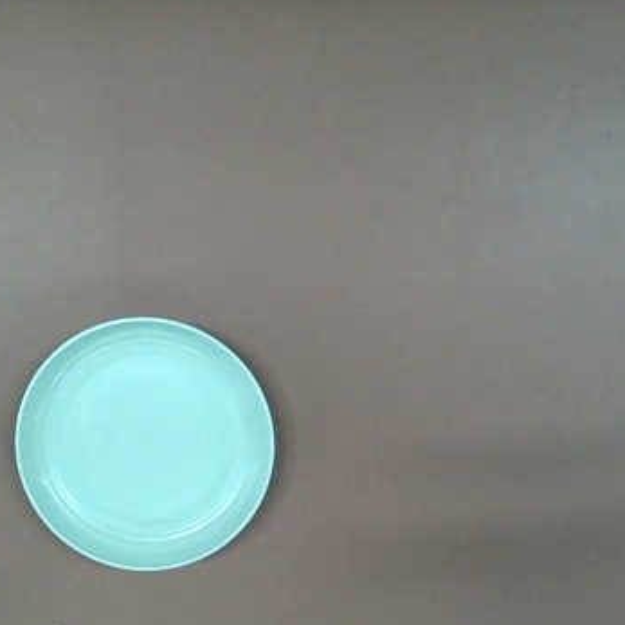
Please work out how wide the green plate @ 144,438 is. In mm, please. Answer: approx. 196 mm
